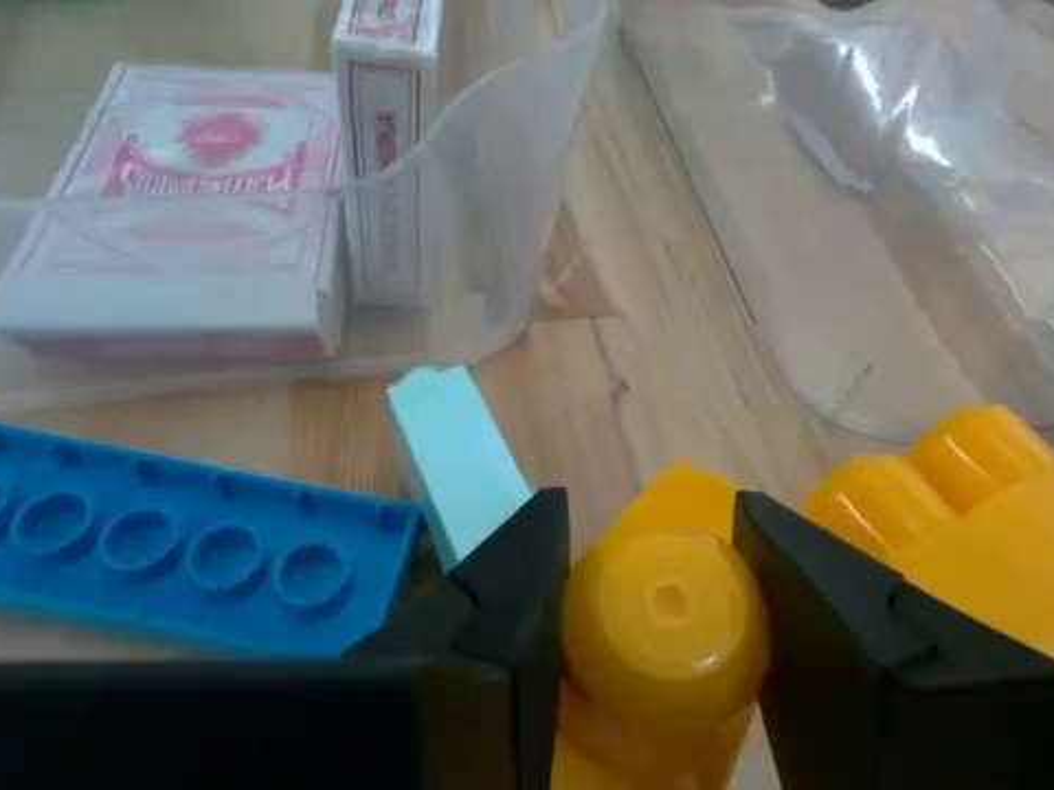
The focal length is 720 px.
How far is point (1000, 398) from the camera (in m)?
0.192
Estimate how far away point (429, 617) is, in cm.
6.6
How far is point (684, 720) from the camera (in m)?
0.079
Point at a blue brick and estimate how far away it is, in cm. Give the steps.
Position in the image: (47, 525)
Opposite edges: (127, 631), (159, 458)
Apparent size = √((159 - 127)² + (631 - 458)²) = 176 px
True size ≈ 3.3 cm
Distance from the camera = focal length × true size / apparent size = 720 × 3.3 / 176 = 13.5 cm
